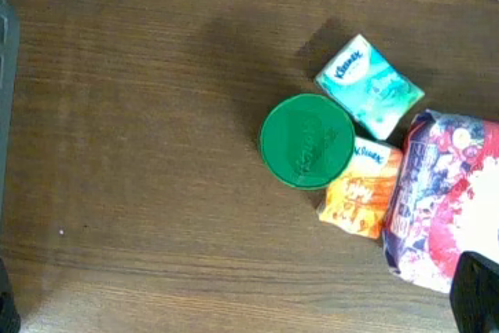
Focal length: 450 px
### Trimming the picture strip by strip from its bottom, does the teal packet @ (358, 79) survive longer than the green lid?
yes

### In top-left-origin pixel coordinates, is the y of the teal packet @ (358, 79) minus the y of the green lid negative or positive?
negative

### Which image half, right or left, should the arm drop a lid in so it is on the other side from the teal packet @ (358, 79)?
left

